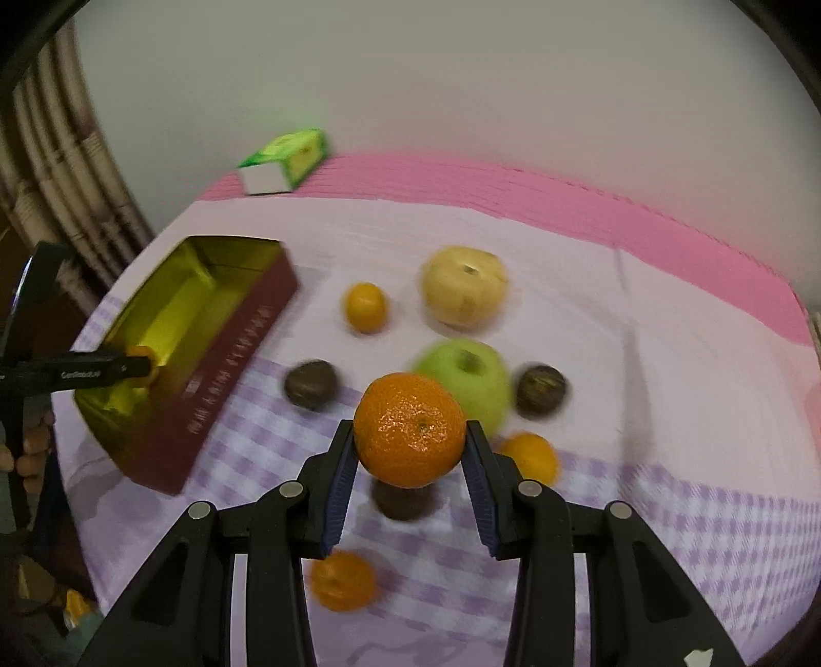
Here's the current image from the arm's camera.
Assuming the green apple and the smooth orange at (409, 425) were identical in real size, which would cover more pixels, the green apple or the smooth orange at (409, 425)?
the smooth orange
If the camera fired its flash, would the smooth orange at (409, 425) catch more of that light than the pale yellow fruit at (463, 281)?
yes
